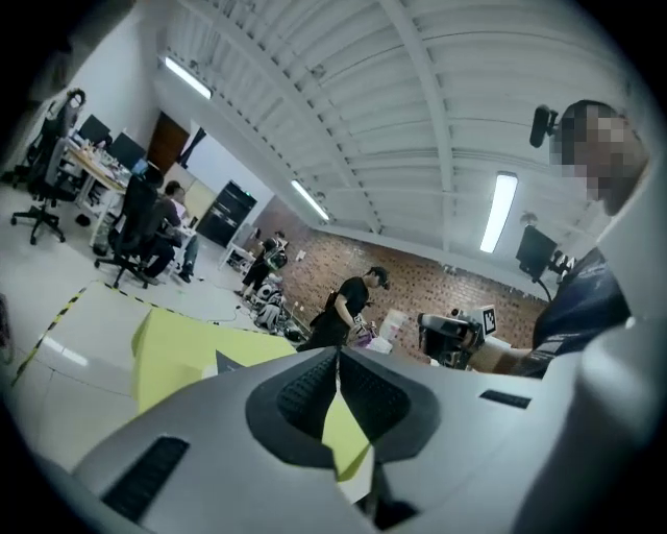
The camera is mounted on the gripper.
If I'm looking through this camera, how far away is the point at (422, 271)?
2.59 metres
camera to the point at (309, 268) longer than camera to the point at (410, 299)? (Y/N)
Y
Which object lies further away from the lens, the point at (370, 172) or the point at (365, 258)?
The point at (365, 258)
depth from camera for the point at (422, 213)
2.38 metres
For the log: distance between the point at (370, 172) and the point at (422, 271)?
1.88 metres
Give the depth of the point at (255, 326) relative to the camera.
2.20 metres
